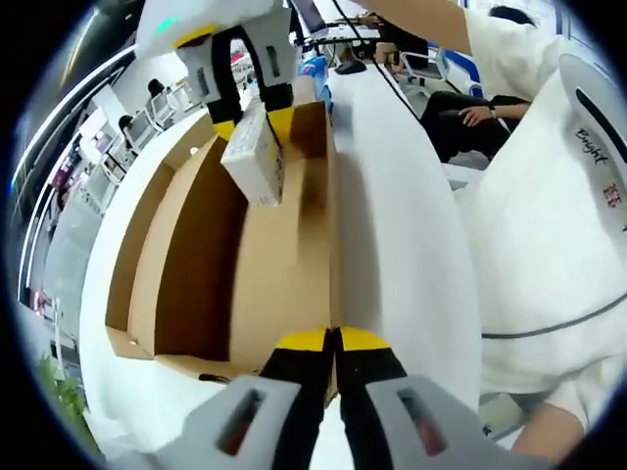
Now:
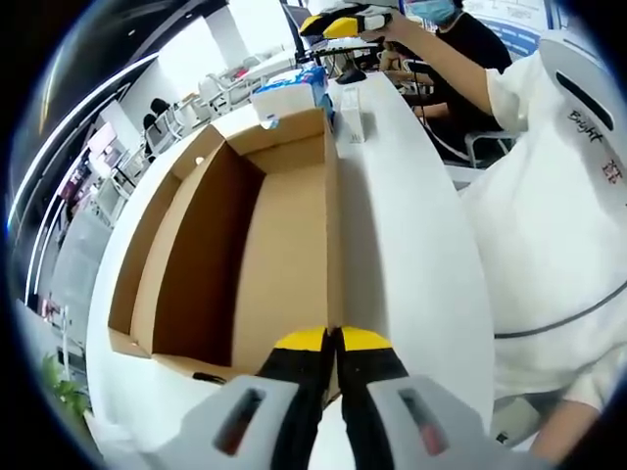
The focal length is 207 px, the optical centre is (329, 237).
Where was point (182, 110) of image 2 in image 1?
[175, 93]
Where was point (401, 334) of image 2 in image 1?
[394, 333]
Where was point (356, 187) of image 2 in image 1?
[353, 184]
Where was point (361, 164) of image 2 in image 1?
[358, 159]
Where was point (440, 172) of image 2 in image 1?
[437, 174]
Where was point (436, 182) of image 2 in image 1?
[433, 184]
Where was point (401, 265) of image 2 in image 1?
[395, 266]
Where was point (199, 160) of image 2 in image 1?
[193, 150]
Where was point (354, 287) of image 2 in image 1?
[349, 286]
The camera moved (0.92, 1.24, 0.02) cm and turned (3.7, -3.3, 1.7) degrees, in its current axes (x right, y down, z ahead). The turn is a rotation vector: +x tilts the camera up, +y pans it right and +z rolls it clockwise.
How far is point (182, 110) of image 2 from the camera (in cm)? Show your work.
Match in image 1: (175, 93)
Lens distortion: too large to triangulate
Depth ≈ 256.8 cm
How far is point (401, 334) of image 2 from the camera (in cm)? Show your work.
Match in image 1: (394, 333)
Lens distortion: too large to triangulate
Depth ≈ 16.2 cm
